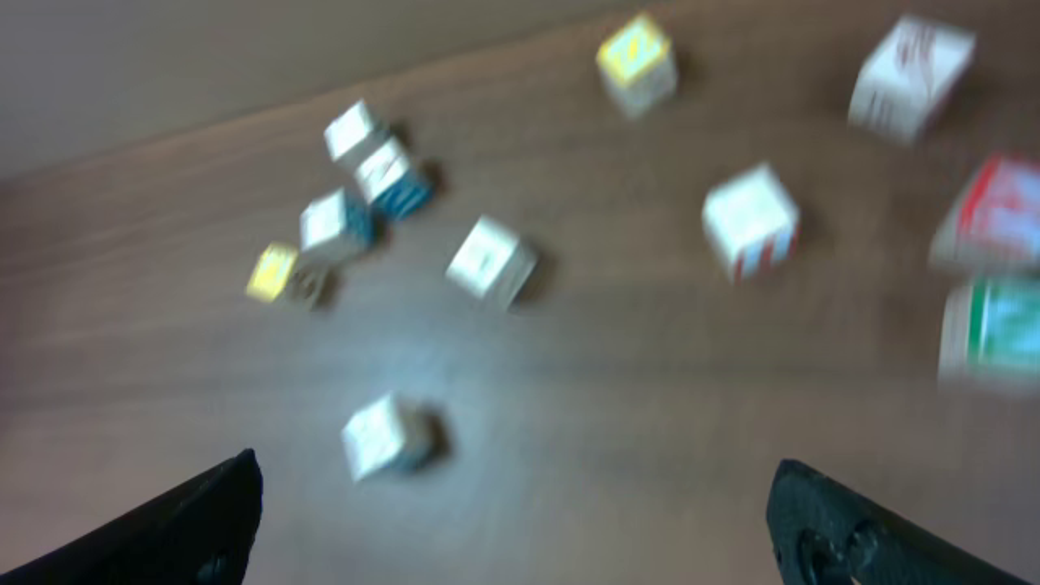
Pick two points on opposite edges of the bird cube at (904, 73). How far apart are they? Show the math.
True span ≈ 3.5 cm
Endpoints: (873, 55), (946, 99)
Apparent span = √((946 − 873)² + (99 − 55)²) = 85 px
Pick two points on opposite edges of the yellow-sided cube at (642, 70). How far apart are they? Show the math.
True span ≈ 4.4 cm
Endpoints: (614, 36), (664, 98)
Apparent span = √((664 − 614)² + (98 − 36)²) = 80 px
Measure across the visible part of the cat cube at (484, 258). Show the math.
True span ≈ 3.9 cm
Endpoints: (463, 244), (522, 283)
Apparent span = √((522 − 463)² + (283 − 244)²) = 71 px
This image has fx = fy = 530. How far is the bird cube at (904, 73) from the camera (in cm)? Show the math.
Distance from the camera = focal length × true span / apparent span = 530 × 3.5 / 85 = 21.8 cm
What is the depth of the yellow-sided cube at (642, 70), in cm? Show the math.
Distance from the camera = focal length × true span / apparent span = 530 × 4.4 / 80 = 29.1 cm
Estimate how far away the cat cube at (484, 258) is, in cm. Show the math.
Distance from the camera = focal length × true span / apparent span = 530 × 3.9 / 71 = 29.1 cm
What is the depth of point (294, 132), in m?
0.419
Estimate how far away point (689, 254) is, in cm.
26.7
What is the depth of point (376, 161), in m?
0.330
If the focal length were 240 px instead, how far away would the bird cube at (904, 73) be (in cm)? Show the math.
Distance from the camera = focal length × true span / apparent span = 240 × 3.5 / 85 = 9.9 cm
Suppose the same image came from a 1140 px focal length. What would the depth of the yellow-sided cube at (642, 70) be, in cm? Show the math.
Distance from the camera = focal length × true span / apparent span = 1140 × 4.4 / 80 = 62.7 cm
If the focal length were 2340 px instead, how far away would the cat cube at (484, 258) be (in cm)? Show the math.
Distance from the camera = focal length × true span / apparent span = 2340 × 3.9 / 71 = 128.5 cm
